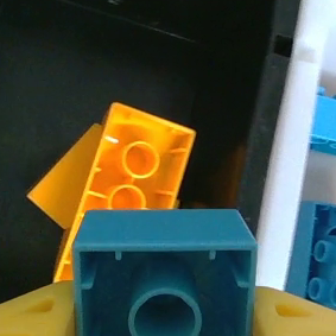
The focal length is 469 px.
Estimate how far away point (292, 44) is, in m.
0.159
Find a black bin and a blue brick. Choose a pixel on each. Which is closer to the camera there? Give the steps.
Black bin: at (16, 76), depth ~ 20.9 cm
Blue brick: at (163, 264), depth ~ 8.7 cm
Depths: 8.7 < 20.9
Closer: blue brick
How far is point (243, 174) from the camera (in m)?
0.150
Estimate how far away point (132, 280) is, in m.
0.087
